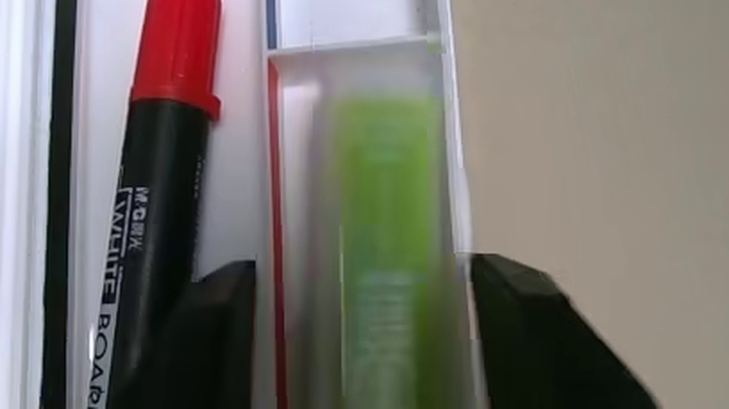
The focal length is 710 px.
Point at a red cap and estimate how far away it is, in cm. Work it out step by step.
Position in the image: (183, 4)
Edge pixels: (141, 34), (217, 47)
Size in pixels = √((217 - 141)² + (47 - 34)²) = 77 px
True size ≈ 1.6 cm
Depth = focal length · true size / size in pixels = 710 · 1.6 / 77 = 14.8 cm
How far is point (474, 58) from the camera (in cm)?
15.3
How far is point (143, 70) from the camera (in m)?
0.146
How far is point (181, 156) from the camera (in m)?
0.143
